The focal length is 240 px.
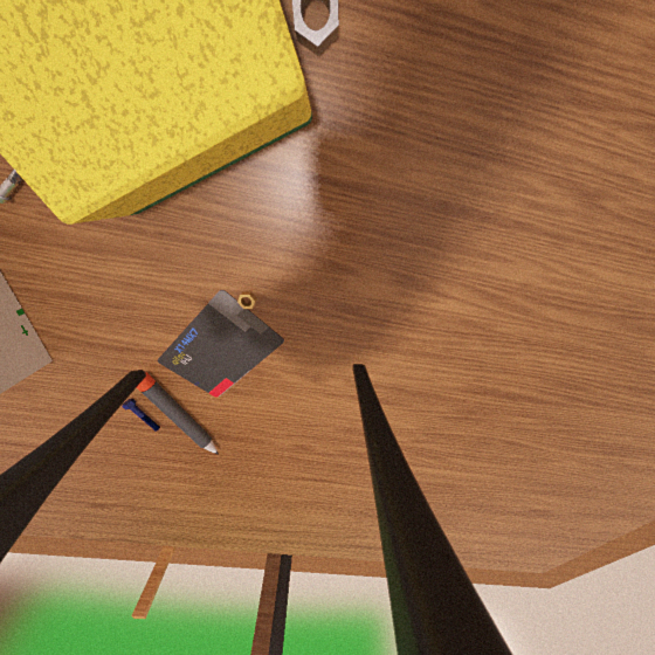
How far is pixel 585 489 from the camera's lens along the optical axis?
0.275m

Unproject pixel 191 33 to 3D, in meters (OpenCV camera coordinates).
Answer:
(-0.038, -0.082, 0.066)

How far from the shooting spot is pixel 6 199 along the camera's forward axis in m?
0.120

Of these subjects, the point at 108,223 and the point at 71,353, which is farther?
the point at 71,353

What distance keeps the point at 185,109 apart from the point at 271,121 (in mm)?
27

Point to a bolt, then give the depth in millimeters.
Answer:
[9,186], 116 millimeters

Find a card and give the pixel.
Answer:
[220, 345]

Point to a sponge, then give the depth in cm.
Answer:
(140, 96), 7.2 cm

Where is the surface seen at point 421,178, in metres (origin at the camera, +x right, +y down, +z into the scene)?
(0.047, -0.074, 0.117)

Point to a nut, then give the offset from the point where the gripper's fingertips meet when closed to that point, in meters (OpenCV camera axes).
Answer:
(245, 303), offset (-0.020, -0.034, 0.050)

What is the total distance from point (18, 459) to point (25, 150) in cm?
34.1

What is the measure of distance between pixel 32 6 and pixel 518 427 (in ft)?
1.142

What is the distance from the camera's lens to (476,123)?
0.350 feet

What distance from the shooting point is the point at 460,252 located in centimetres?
13.6

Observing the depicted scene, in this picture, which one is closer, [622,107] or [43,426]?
[622,107]

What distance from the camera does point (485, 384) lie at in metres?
0.189

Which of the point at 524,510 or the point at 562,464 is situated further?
the point at 524,510

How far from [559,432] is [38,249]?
16.51 inches

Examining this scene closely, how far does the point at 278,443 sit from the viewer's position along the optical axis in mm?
231

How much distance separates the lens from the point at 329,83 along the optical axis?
100mm

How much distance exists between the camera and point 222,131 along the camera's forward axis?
77 millimetres

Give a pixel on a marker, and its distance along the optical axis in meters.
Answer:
(176,413), 0.195 meters
